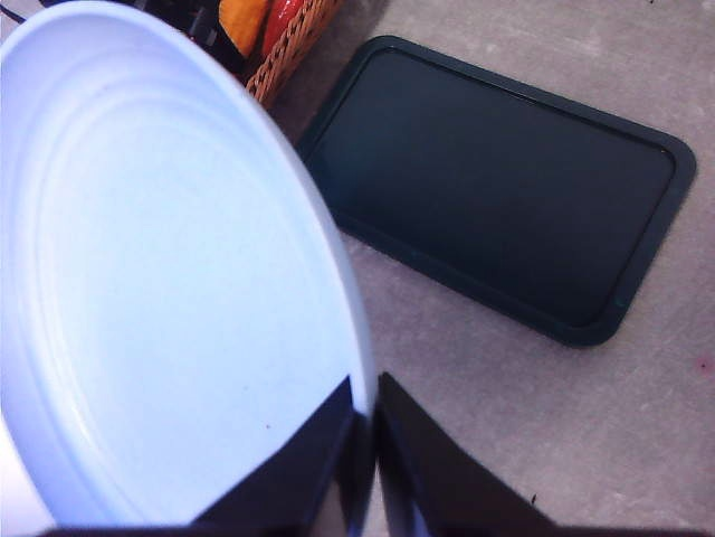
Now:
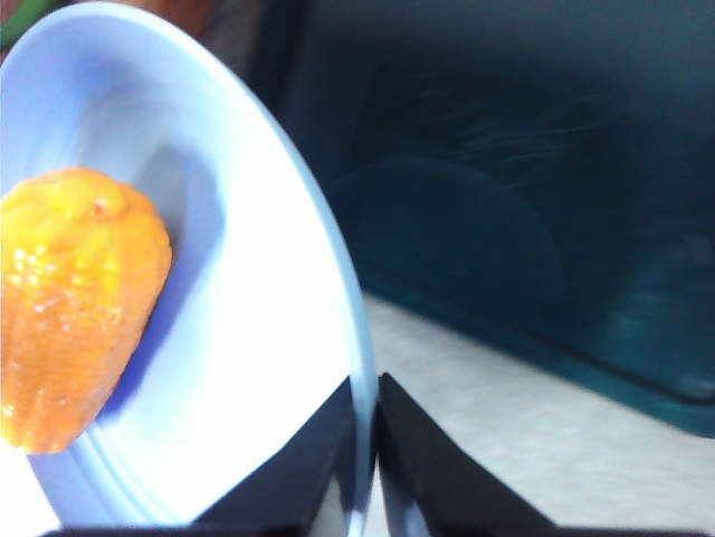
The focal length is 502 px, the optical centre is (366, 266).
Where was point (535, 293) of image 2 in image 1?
[490, 264]
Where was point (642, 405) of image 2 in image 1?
[541, 332]
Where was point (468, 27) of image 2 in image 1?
[475, 117]
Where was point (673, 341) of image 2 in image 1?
[561, 298]
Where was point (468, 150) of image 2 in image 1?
[464, 180]
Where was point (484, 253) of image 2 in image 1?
[463, 238]
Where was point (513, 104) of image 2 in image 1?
[494, 162]
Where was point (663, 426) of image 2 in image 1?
[550, 346]
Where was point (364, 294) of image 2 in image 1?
[377, 253]
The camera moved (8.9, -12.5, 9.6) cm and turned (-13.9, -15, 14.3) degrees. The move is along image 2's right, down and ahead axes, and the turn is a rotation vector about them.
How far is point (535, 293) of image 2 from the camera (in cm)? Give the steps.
Same point in image 1: (490, 264)
Lens distortion: small
With the camera's turn undone = (490, 264) rotated by (13.9, 15, -14.3) degrees = (629, 79)
Disparity in y = 79 - 293 = -214 px
Pixels from centre = 79 - 266 = -187 px
Depth = (focal length * move down - pixels from centre * move ahead) / disparity = (502 * (-12.5) - (-187) * 9.6) / (-214) = (-6275 - (-1795.2)) / (-214) = -4479.8 / (-214) = 20.9 cm
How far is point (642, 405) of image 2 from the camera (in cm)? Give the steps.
Same point in image 1: (541, 332)
Lens distortion: small
With the camera's turn undone = (541, 332) rotated by (13.9, 15, -14.3) degrees = (706, 140)
Disparity in y = 140 - 405 = -265 px
Pixels from centre = 140 - 266 = -126 px
Depth = (focal length * move down - pixels from centre * move ahead) / disparity = (502 * (-12.5) - (-126) * 9.6) / (-265) = (-6275 - (-1209.6)) / (-265) = -5065.4 / (-265) = 19.1 cm
